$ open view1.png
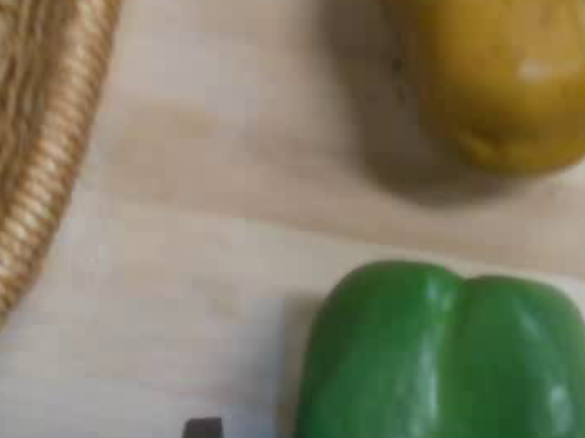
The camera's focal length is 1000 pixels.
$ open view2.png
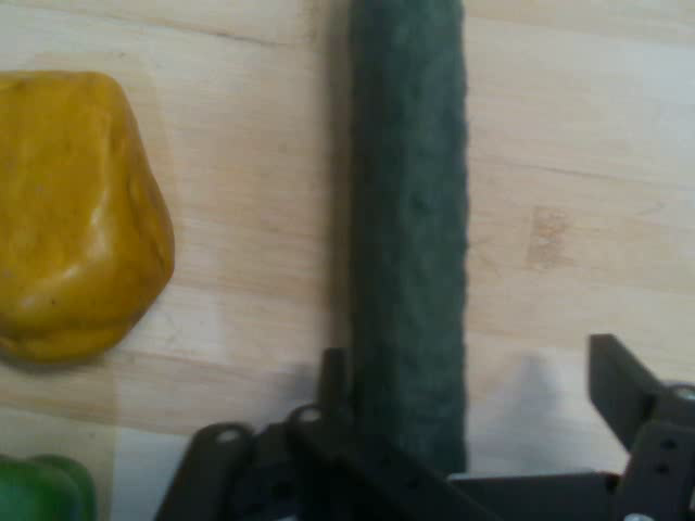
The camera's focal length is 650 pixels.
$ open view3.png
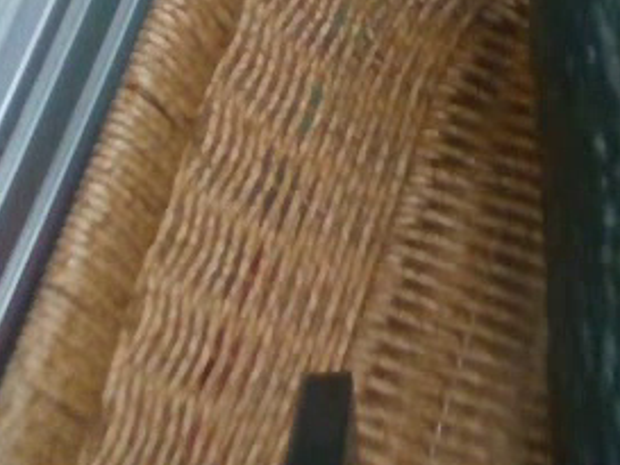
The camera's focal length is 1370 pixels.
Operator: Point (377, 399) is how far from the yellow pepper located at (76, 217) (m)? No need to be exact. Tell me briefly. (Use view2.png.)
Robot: approx 0.10 m
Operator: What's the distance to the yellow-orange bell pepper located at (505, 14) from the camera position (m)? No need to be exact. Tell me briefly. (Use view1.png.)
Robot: About 0.22 m from the camera.
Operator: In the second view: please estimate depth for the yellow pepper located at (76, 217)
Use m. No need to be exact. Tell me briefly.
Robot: 0.18 m from the camera.
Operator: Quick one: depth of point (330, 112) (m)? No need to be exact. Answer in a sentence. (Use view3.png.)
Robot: That's 0.34 m.
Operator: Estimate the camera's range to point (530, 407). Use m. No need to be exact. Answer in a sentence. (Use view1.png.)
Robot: The depth is 0.20 m.
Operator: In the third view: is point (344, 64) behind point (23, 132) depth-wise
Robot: no
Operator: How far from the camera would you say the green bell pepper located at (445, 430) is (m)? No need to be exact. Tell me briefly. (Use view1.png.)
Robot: Roughly 0.20 m.
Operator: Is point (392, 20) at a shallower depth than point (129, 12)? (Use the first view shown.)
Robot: yes
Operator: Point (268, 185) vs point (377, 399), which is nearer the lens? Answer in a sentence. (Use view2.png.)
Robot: It's point (377, 399).
